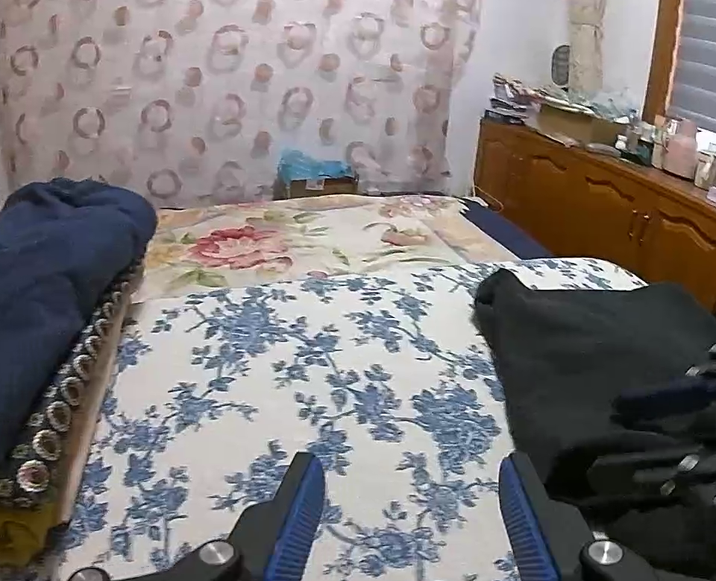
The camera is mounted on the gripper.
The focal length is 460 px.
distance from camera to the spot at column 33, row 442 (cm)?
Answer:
approx. 16.4 cm
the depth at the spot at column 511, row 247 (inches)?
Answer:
approx. 49.4 in
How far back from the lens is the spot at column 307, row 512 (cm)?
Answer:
approx. 9.6 cm
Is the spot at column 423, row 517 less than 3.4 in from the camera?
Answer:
nope
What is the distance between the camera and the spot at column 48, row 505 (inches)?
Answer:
approx. 6.6 in
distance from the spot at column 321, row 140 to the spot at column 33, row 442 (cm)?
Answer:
approx. 203.6 cm
